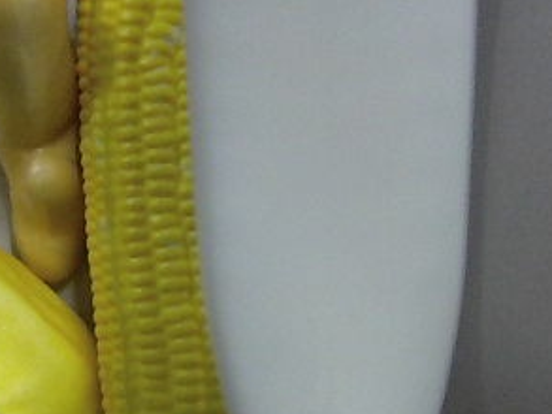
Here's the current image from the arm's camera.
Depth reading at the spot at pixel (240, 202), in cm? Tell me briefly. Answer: Depth: 11.5 cm.
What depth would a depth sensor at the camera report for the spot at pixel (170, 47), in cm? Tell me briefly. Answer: Looks like 23.0 cm.
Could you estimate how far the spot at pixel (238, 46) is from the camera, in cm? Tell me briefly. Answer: Somewhere near 11.2 cm.
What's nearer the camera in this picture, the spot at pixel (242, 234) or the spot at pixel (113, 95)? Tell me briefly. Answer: Should be the spot at pixel (242, 234).
